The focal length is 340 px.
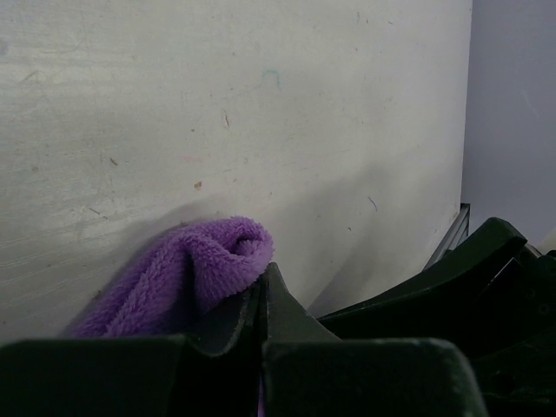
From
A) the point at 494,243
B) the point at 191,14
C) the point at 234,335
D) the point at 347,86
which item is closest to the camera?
the point at 234,335

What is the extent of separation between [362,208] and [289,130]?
0.363 ft

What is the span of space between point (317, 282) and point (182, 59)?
0.147 m

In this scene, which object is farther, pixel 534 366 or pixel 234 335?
pixel 534 366

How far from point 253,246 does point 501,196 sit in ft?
2.271

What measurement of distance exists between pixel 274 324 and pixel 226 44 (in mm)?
107

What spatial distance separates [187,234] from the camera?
4.19 inches

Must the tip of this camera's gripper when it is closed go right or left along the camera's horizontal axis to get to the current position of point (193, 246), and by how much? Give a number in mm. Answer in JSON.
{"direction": "left", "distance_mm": 20}

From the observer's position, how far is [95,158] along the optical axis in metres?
0.096

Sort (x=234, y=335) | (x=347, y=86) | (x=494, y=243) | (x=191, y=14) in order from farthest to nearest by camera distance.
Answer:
(x=347, y=86)
(x=494, y=243)
(x=191, y=14)
(x=234, y=335)

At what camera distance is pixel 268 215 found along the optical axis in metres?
0.164

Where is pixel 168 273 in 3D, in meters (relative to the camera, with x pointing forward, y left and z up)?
(0.100, 0.034, -0.018)

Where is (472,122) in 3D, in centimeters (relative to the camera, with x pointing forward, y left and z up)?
(64.1, -36.0, 16.9)

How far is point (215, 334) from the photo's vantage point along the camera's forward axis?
0.244 ft

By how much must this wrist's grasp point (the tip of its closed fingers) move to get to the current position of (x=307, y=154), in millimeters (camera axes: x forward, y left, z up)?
(39, -22, 56)

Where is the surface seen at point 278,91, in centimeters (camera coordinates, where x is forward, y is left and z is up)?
(16.1, 0.2, 5.7)

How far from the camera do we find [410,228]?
37.4 cm

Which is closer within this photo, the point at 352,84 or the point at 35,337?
the point at 35,337

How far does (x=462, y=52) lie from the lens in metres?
0.518

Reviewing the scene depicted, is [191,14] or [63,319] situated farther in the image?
[191,14]

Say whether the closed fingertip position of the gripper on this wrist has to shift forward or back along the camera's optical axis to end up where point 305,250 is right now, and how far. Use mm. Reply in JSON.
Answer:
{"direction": "forward", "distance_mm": 47}

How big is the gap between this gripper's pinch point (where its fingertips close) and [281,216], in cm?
3.3

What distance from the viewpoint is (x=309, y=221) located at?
196 millimetres

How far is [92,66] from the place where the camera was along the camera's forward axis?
0.093 m

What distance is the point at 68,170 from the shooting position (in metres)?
0.091

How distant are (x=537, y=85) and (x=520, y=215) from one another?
23.6cm

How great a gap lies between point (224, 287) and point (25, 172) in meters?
0.060
